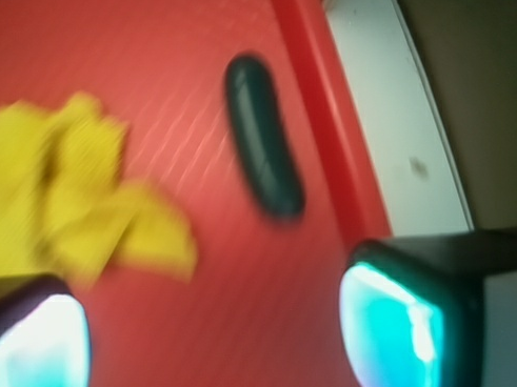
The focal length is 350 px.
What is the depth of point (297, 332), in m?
0.15
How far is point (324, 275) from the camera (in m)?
0.15
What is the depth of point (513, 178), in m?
0.13
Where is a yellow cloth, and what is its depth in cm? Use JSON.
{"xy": [38, 203], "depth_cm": 12.9}
